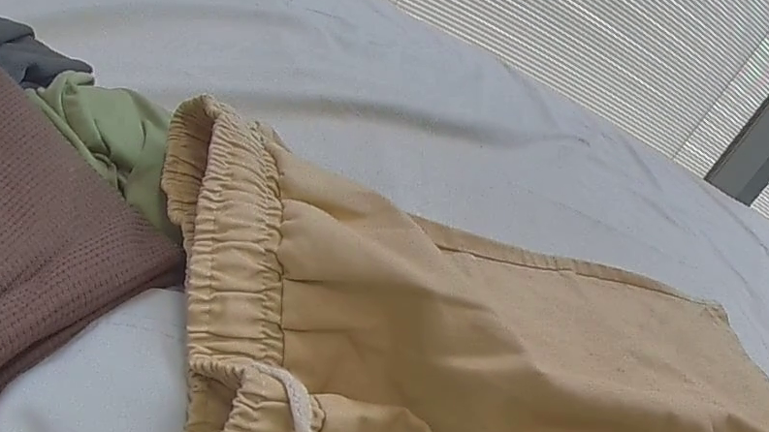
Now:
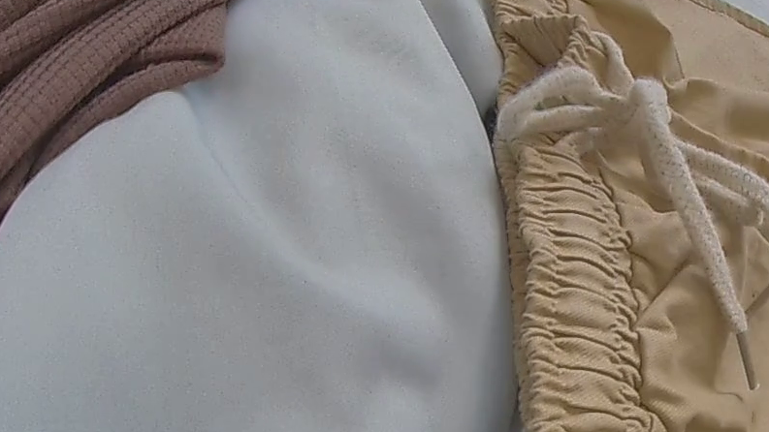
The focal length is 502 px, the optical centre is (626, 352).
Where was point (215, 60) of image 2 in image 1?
moved
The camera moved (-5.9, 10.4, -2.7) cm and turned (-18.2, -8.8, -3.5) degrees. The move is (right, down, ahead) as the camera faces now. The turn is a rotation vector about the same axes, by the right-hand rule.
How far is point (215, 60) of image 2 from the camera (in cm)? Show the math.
Match in image 1: it moved, so can't triangulate
Estimated depth ≈ 8.0 cm
